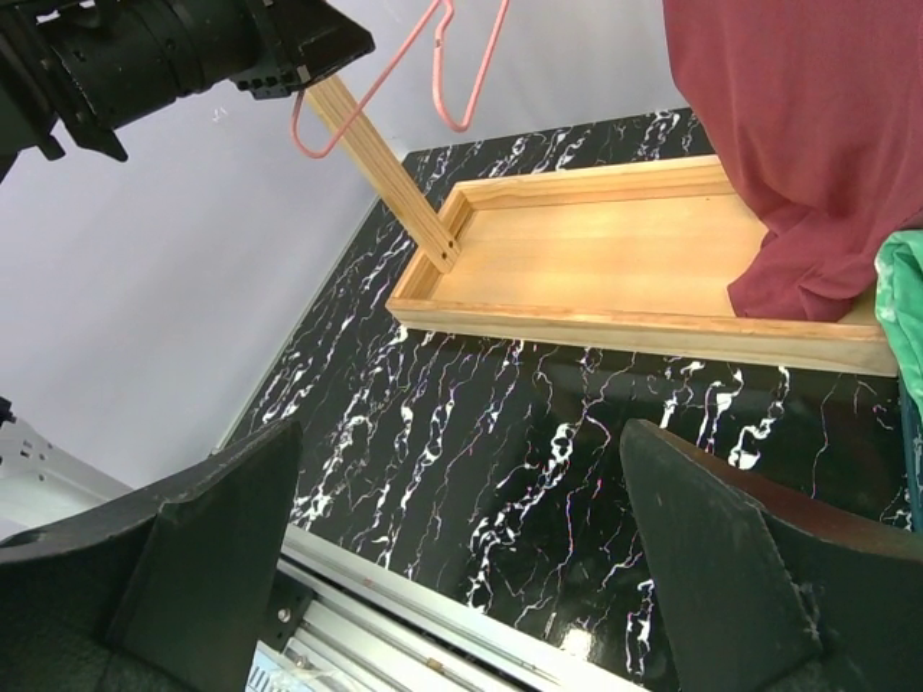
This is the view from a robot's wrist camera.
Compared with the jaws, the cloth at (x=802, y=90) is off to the right.
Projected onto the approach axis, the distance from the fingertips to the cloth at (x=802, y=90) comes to 32 cm.
